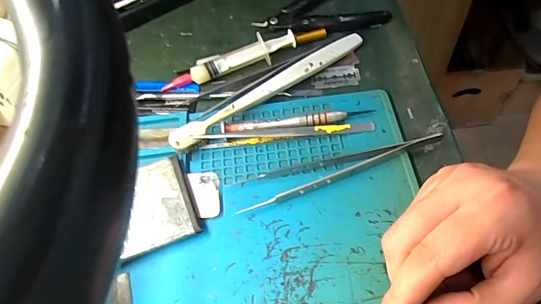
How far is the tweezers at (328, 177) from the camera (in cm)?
25.4
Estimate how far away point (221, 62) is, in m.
0.291
